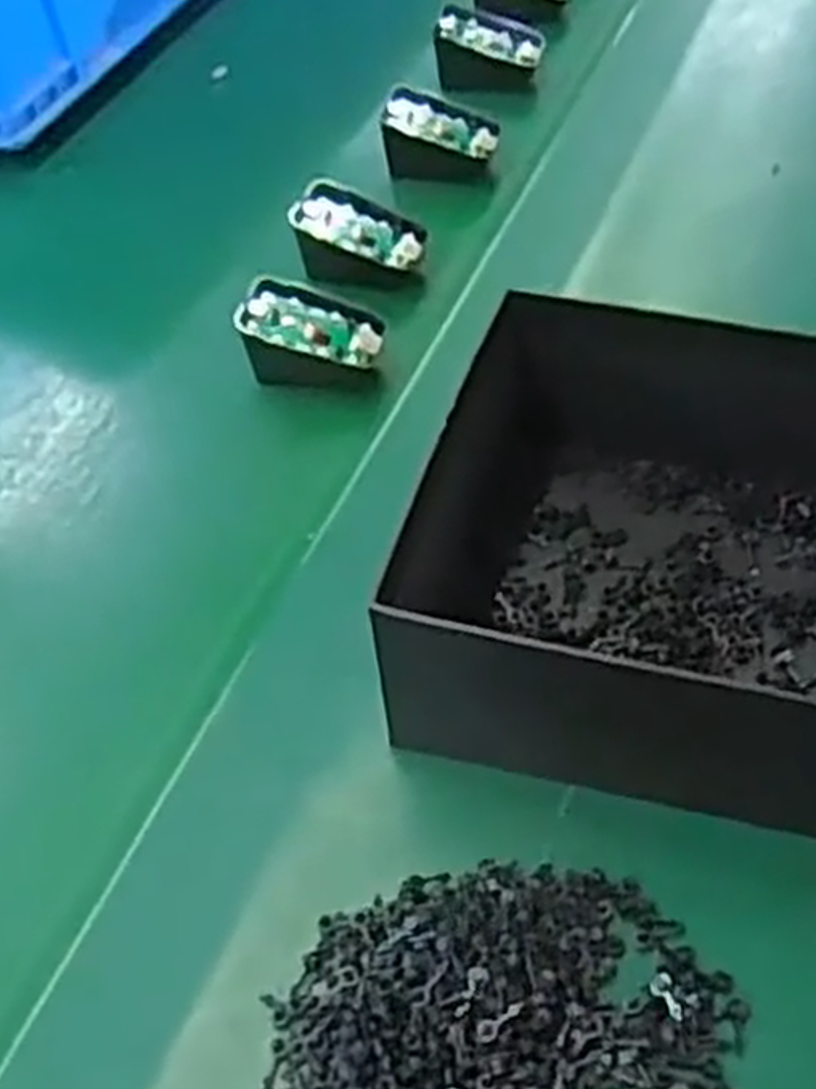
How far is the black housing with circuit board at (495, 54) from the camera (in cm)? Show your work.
Opposite edges: (434, 49), (545, 49)
Physical size ≈ 7.1 cm
Size in the image = 545 - 434 = 111 px
Focal length ≈ 1210 px
Depth = focal length · physical size / size in the image = 1210 · 7.1 / 111 = 77.4 cm
